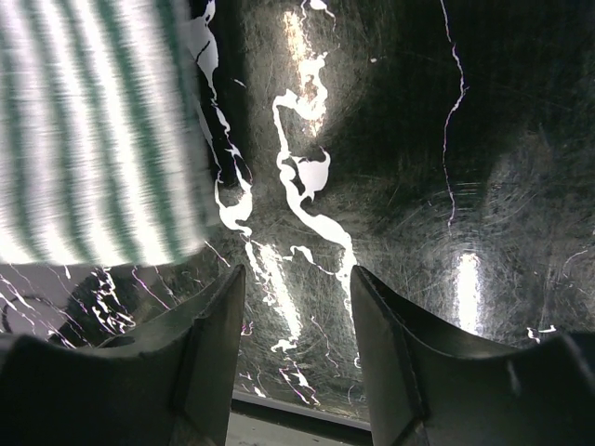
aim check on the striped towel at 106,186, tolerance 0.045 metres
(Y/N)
N.
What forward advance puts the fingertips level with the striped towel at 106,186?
2.6 centimetres ahead.
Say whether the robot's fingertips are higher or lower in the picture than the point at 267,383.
The robot's fingertips are higher in the picture.
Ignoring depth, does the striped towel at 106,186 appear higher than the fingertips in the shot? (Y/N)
Y.
